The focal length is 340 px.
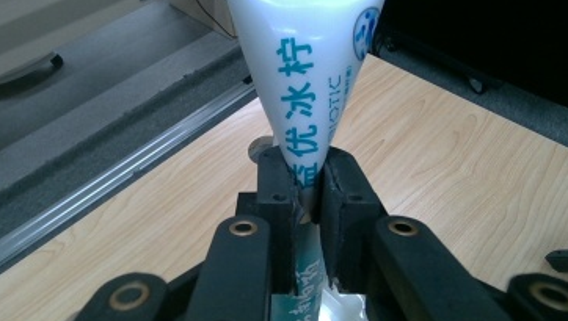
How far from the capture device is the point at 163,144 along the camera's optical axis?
1.26m

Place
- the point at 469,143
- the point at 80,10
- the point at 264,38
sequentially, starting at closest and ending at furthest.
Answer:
the point at 264,38 < the point at 469,143 < the point at 80,10

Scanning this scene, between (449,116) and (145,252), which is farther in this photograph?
(449,116)

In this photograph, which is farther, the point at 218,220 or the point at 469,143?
the point at 469,143

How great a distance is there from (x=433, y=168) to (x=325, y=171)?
1.180 feet

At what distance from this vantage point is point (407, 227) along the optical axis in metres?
0.07

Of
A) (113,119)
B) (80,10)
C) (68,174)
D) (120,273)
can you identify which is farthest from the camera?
(113,119)

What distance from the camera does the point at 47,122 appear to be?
135.2 centimetres

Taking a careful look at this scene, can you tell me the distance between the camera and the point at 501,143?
42.9 centimetres

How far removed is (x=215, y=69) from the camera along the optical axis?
1520 mm

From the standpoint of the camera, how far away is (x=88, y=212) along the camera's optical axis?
1.10 meters

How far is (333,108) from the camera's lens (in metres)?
0.08

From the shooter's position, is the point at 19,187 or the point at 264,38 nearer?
the point at 264,38

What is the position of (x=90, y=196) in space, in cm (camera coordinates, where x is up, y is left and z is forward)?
(-12.2, 65.7, 112.3)

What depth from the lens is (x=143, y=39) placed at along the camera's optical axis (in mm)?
1683

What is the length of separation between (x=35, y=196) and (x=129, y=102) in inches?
19.71

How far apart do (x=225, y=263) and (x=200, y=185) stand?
36.1cm

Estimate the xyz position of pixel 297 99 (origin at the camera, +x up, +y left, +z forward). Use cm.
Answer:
(1.4, -0.3, 7.8)

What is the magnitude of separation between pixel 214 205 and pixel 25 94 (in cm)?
156.8

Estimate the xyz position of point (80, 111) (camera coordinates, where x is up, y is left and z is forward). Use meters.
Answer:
(0.204, 0.852, 1.381)

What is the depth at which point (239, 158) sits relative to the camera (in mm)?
433

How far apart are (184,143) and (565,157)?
1.10m

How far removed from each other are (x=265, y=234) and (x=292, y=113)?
0.094ft
